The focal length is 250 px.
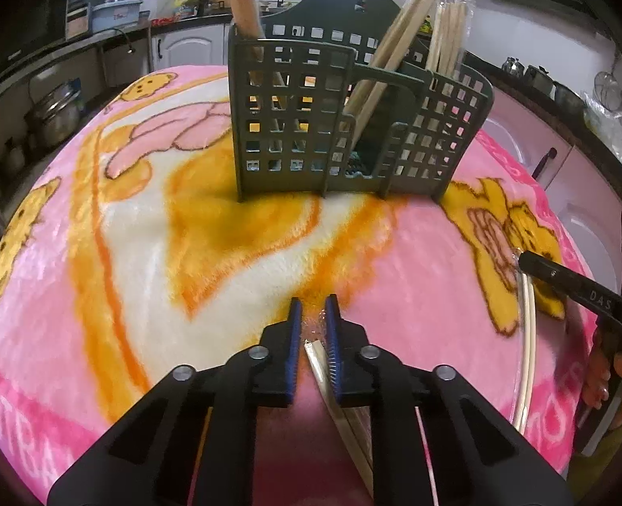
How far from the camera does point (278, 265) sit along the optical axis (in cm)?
13.5

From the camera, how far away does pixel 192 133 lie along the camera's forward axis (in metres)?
0.214

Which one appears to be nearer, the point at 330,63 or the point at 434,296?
the point at 330,63

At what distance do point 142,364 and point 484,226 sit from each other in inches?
10.89

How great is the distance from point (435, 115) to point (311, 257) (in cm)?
12.6

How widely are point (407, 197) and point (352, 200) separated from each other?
52 mm

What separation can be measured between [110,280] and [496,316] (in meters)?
0.254

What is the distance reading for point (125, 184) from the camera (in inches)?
6.24

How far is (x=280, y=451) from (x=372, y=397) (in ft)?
0.178

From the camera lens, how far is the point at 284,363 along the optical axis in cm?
7.3

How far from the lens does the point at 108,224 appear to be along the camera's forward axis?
13.3 centimetres

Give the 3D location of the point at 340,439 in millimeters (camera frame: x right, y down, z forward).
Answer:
(13, 82, 85)

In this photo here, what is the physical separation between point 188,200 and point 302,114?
97mm

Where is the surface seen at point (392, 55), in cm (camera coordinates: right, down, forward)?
(5.7, -13.8, 12.3)

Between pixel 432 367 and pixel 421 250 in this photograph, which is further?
pixel 421 250

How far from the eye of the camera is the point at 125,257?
12.1cm

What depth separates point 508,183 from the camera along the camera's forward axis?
0.229 meters

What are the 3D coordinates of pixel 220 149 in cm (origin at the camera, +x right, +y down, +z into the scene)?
(-8.2, -9.3, 19.7)

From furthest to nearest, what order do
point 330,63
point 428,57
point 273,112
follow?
point 428,57 → point 273,112 → point 330,63

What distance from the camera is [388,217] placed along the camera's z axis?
0.172 metres

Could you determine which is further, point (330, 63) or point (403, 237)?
point (403, 237)

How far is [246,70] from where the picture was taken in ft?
0.309

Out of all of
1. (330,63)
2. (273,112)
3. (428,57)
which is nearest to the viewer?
(330,63)
